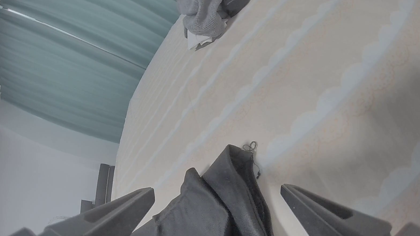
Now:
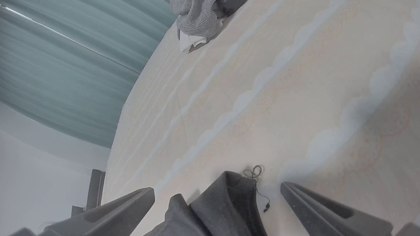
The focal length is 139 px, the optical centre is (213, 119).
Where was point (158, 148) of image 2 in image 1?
[170, 136]
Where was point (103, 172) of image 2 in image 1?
[112, 166]
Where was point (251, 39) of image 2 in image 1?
[251, 41]
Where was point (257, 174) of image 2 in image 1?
[253, 148]
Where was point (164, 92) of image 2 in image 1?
[174, 86]
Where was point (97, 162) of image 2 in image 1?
[106, 157]
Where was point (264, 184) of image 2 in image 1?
[258, 155]
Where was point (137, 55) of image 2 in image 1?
[142, 51]
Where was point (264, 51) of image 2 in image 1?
[261, 51]
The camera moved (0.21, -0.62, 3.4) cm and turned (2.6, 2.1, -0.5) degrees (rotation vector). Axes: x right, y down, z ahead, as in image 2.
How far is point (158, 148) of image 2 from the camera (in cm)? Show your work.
In image 1: (170, 136)
Lens distortion: small
With the camera's turn undone = (170, 136) rotated by (-2.6, -2.1, 0.5) degrees = (164, 142)
Parallax in x = 164 - 158 = 6 px, too small to triangulate
Depth ~ 23.7 cm
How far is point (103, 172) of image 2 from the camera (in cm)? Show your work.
In image 1: (112, 166)
Lens distortion: too large to triangulate
Depth ~ 176.9 cm
